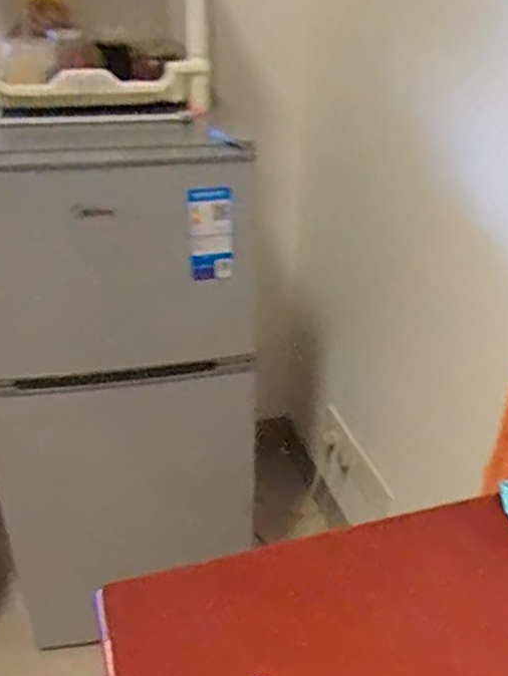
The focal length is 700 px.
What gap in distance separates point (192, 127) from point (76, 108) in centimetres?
19.8

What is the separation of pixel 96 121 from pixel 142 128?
3.08 inches

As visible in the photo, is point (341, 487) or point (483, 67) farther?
point (483, 67)

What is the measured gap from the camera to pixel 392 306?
223.7 centimetres

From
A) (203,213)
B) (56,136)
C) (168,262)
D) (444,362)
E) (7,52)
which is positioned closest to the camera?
(203,213)

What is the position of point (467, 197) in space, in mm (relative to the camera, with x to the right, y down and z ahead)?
(639, -418, 2107)

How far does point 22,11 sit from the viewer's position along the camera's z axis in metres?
1.459

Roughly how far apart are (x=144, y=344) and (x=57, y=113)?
67.1 cm

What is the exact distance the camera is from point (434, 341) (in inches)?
89.42

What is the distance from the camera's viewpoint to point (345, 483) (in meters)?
1.657

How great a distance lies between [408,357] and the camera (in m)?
2.299

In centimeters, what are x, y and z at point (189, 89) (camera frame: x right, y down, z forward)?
(-11.0, -42.7, 126.7)

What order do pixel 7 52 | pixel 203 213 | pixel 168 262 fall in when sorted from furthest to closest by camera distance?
1. pixel 168 262
2. pixel 7 52
3. pixel 203 213

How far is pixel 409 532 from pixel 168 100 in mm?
844

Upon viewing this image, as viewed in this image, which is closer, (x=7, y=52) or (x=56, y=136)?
(x=56, y=136)

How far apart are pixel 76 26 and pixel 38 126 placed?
20.8 cm

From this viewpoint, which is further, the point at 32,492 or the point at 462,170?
the point at 462,170

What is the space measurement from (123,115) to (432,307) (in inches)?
51.68

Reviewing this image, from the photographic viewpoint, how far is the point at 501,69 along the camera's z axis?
6.477ft

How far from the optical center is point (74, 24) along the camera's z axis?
1.276 m

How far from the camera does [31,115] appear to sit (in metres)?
1.200

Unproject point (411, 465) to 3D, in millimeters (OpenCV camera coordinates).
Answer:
(559, 455, 2445)

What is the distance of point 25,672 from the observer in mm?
1514
